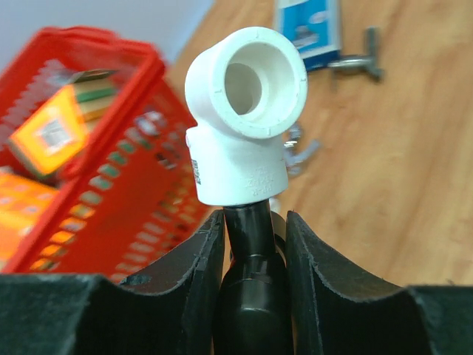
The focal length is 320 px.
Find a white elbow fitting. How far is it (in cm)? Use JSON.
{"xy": [247, 74], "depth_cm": 11.2}
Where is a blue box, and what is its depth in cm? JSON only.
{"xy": [306, 18], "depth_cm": 56.3}
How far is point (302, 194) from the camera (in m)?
0.452
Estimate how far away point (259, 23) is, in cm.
66.5
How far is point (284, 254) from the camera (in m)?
0.128
